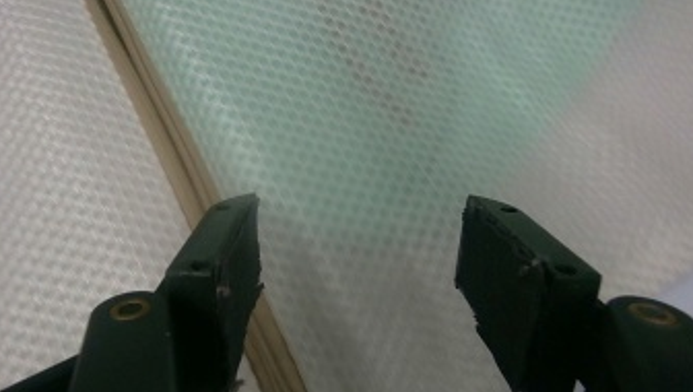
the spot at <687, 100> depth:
177 mm
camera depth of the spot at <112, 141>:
150 mm
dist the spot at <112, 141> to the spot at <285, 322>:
87 mm
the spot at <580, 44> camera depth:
182 mm
